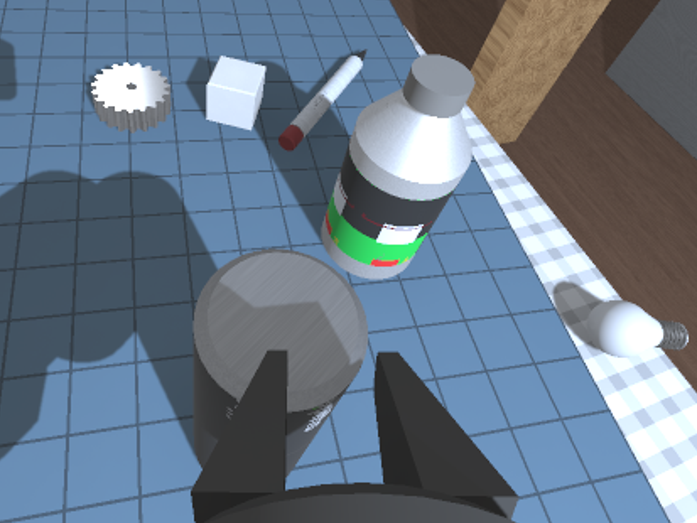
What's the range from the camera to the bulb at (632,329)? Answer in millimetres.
320 millimetres
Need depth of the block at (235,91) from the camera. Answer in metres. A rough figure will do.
0.35 metres
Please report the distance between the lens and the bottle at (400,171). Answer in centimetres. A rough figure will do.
26 centimetres
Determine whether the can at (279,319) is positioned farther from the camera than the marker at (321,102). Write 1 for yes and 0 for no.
0
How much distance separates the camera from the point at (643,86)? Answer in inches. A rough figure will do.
86 inches
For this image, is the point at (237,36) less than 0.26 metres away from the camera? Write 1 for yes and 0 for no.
0
